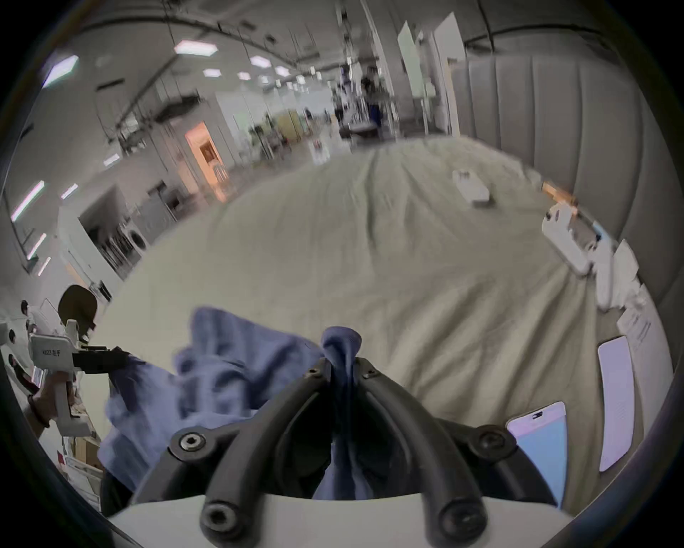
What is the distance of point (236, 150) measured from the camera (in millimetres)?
5327

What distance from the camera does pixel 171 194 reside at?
4.98 metres

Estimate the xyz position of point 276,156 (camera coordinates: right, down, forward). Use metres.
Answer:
(-1.886, -3.386, 5.022)

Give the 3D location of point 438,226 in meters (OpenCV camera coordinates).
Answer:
(0.151, -0.076, 0.292)

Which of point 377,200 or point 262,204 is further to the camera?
point 262,204

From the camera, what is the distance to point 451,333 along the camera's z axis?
180 mm

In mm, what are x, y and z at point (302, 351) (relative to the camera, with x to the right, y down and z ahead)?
(-43, 82, 204)

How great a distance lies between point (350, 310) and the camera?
0.778ft

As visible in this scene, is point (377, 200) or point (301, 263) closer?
point (301, 263)

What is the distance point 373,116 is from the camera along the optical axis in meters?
3.14

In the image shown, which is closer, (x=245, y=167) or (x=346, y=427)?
(x=346, y=427)

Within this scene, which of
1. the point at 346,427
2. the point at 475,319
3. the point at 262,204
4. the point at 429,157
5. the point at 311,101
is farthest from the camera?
the point at 311,101

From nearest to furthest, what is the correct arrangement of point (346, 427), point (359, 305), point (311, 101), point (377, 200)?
point (346, 427)
point (359, 305)
point (377, 200)
point (311, 101)

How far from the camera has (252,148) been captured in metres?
5.29

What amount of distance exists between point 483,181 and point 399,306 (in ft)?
1.20

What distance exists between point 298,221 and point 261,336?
27.7 centimetres

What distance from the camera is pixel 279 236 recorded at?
0.41 m

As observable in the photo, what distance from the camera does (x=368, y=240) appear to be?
12.37 inches

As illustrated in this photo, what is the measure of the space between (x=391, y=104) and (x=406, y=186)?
14.803ft

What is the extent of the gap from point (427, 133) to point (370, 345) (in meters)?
3.78

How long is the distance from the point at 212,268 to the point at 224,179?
6.96 metres

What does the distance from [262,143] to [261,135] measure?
351mm

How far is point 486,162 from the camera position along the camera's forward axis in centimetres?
40.5
